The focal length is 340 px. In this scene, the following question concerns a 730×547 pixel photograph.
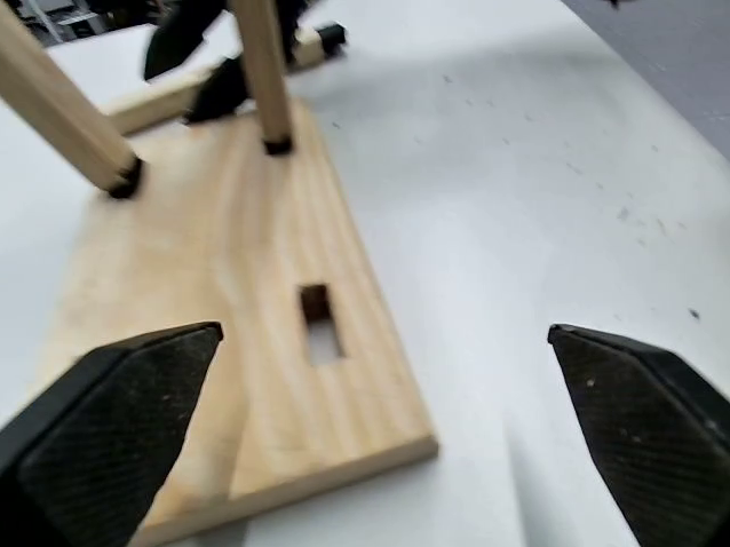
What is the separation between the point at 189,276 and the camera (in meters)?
0.158

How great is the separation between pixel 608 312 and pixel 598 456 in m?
0.084

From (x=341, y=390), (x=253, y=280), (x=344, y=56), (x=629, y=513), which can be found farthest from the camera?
(x=344, y=56)

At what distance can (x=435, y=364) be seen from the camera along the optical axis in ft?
0.431

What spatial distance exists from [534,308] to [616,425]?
0.080 meters

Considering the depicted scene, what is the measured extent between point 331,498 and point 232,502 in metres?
0.030

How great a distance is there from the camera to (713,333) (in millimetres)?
124

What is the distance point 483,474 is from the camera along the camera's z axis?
10.6 centimetres

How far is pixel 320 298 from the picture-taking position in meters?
0.148

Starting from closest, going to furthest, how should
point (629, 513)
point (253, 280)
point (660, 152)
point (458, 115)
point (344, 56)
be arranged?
point (629, 513)
point (253, 280)
point (660, 152)
point (458, 115)
point (344, 56)

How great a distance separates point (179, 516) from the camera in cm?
10.1

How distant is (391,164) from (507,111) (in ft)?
0.304

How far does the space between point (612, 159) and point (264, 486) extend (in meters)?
0.232

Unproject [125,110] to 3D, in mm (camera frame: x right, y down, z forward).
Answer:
(-196, -133, 304)

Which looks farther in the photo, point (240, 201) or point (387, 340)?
point (240, 201)

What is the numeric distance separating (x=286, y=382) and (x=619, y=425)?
0.315 feet

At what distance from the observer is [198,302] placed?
148mm

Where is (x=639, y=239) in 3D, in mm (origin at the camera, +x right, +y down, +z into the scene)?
(126, -15, 158)

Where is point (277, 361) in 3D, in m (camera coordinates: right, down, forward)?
(-0.032, 0.032, 0.126)

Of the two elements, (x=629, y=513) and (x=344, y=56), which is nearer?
(x=629, y=513)

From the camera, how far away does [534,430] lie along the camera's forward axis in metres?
0.112

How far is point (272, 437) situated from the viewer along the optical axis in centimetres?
10.9

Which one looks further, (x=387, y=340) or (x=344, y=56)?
(x=344, y=56)
